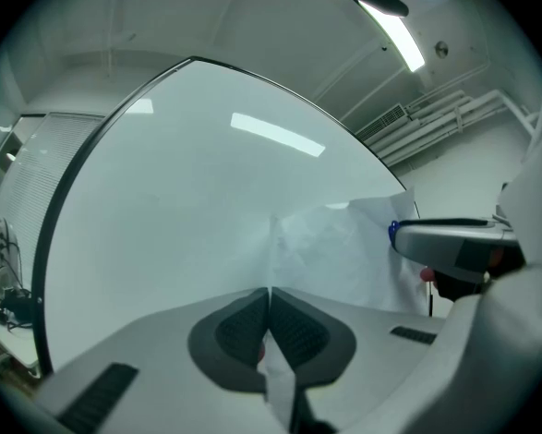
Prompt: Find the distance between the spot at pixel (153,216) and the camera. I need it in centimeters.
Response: Roughly 8.5 centimeters.

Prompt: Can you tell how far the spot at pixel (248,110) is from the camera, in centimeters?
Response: It's roughly 17.3 centimeters from the lens.

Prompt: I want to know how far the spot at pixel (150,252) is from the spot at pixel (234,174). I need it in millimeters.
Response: I get 97 millimeters.

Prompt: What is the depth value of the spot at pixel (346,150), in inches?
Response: Its depth is about 10.8 inches.

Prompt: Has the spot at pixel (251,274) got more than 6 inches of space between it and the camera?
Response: no

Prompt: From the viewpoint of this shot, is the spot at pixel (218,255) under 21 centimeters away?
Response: yes

